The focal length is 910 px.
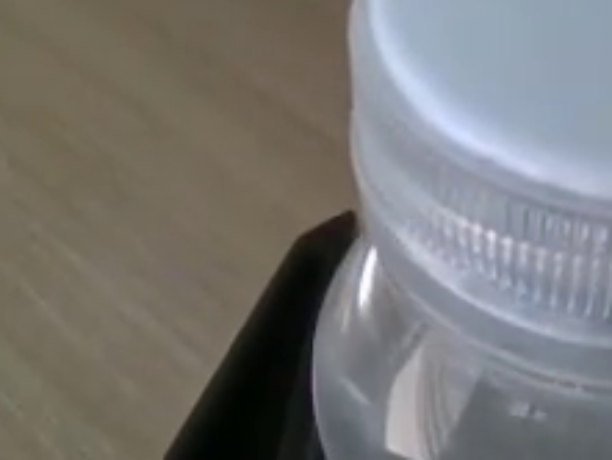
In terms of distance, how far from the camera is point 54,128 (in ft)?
1.11

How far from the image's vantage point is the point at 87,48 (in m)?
0.36

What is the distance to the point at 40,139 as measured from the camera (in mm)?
336

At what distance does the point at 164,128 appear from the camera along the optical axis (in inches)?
12.99

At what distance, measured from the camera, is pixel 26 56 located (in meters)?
0.36

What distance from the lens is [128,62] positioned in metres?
0.35

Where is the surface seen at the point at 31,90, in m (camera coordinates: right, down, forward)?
(-0.094, -0.049, 0.353)

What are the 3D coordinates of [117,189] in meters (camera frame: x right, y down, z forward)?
(-0.059, -0.013, 0.316)

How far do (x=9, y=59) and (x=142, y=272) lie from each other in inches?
4.63

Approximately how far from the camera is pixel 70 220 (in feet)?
1.02

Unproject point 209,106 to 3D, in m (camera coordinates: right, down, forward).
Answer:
(-0.032, -0.043, 0.334)

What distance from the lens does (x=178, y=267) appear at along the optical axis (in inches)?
11.52

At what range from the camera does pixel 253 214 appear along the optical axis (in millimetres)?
301

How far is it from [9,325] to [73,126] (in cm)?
8.0
